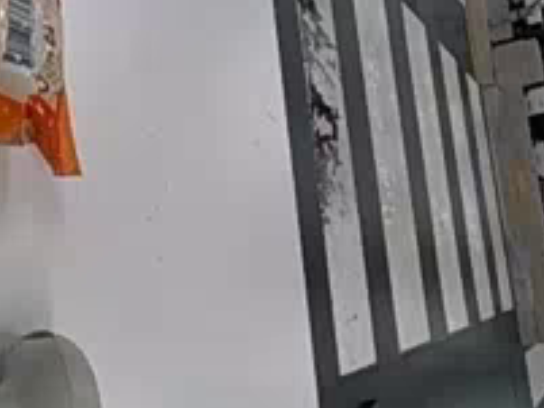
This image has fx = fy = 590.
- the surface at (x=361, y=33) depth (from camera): 11.0 feet
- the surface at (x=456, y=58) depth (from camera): 18.1 feet
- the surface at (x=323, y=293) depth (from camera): 7.9 feet
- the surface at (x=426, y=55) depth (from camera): 15.1 feet
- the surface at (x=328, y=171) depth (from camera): 8.7 feet
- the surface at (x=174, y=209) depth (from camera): 1.4 feet
